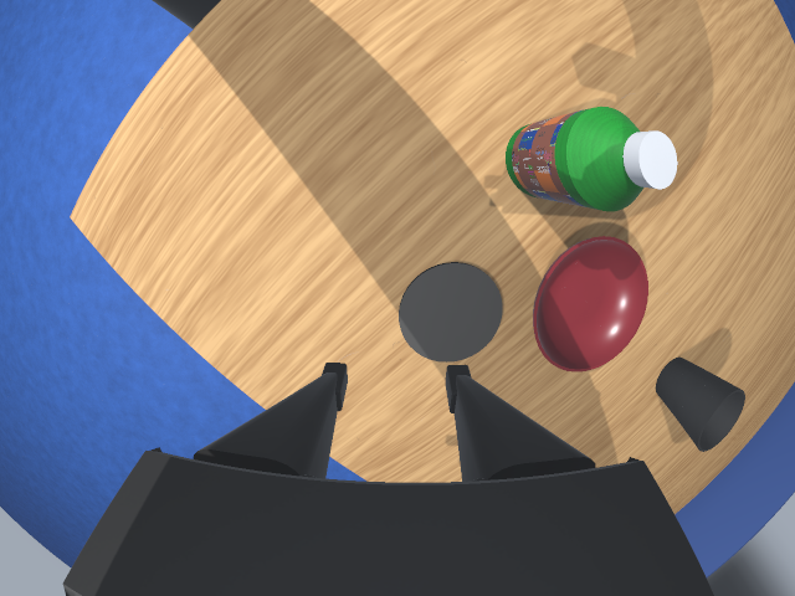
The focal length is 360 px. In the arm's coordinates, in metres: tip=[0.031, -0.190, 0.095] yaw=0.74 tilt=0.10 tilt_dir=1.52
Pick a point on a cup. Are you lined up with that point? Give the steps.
Cup: pixel (699, 401)
Going straight down, the gripper lands at: (382, 260)
Gap right in the image ≈ 0.344 m
Gap up in the image ≈ -0.129 m
Image right, in the arm's axes = (cos(yaw), sin(yaw)) = (cos(0.74), sin(0.74)) = (0.738, 0.674)
Image up, in the arm's axes = (-sin(yaw), cos(yaw)) = (-0.674, 0.738)
Move = gap right × image right + gap up × image up = 0.344 × (0.738, 0.674) + (-0.129) × (-0.674, 0.738) = (0.341, 0.137) m
New position = tip + move = (0.031, -0.190) + (0.341, 0.137) = (0.372, -0.053) m
Length of the move = √(0.341² + 0.137²) = 0.367 m
Lined up (within 0.02 m)? 0.367 ≥ 0.02, so no
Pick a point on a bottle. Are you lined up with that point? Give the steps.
Bottle: pixel (589, 159)
Going straight down, the gripper lands at: (382, 260)
Gap right in the image ≈ 0.111 m
Gap up in the image ≈ 0.086 m
Image right, in the arm's axes = (cos(yaw), sin(yaw)) = (cos(0.74), sin(0.74)) = (0.738, 0.674)
Image up, in the arm's axes = (-sin(yaw), cos(yaw)) = (-0.674, 0.738)
Move = gap right × image right + gap up × image up = 0.111 × (0.738, 0.674) + 0.086 × (-0.674, 0.738) = (0.024, 0.138) m
New position = tip + move = (0.031, -0.190) + (0.024, 0.138) = (0.055, -0.052) m
Length of the move = √(0.024² + 0.138²) = 0.140 m
Lined up (within 0.02 m)? 0.140 ≥ 0.02, so no
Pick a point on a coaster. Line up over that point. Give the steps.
Coaster: pixel (450, 312)
Going straight down, the gripper lands at: (382, 260)
Gap right in the image ≈ 0.059 m
Gap up in the image ≈ -0.045 m
Image right, in the arm's axes = (cos(yaw), sin(yaw)) = (cos(0.74), sin(0.74)) = (0.738, 0.674)
Image up, in the arm's axes = (-sin(yaw), cos(yaw)) = (-0.674, 0.738)
Move = gap right × image right + gap up × image up = 0.059 × (0.738, 0.674) + (-0.045) × (-0.674, 0.738) = (0.074, 0.007) m
New position = tip + move = (0.031, -0.190) + (0.074, 0.007) = (0.105, -0.183) m
Length of the move = √(0.074² + 0.007²) = 0.074 m
Lined up before the move (within 0.02 m)? 0.074 ≥ 0.02, so no
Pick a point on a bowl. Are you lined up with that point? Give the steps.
Bowl: pixel (590, 303)
Going straight down, the gripper lands at: (382, 260)
Gap right in the image ≈ 0.204 m
Gap up in the image ≈ -0.040 m
Image right, in the arm's axes = (cos(yaw), sin(yaw)) = (cos(0.74), sin(0.74)) = (0.738, 0.674)
Image up, in the arm's axes = (-sin(yaw), cos(yaw)) = (-0.674, 0.738)
Move = gap right × image right + gap up × image up = 0.204 × (0.738, 0.674) + (-0.040) × (-0.674, 0.738) = (0.178, 0.108) m
New position = tip + move = (0.031, -0.190) + (0.178, 0.108) = (0.209, -0.082) m
Length of the move = √(0.178² + 0.108²) = 0.208 m
Lined up (within 0.02 m)? 0.208 ≥ 0.02, so no
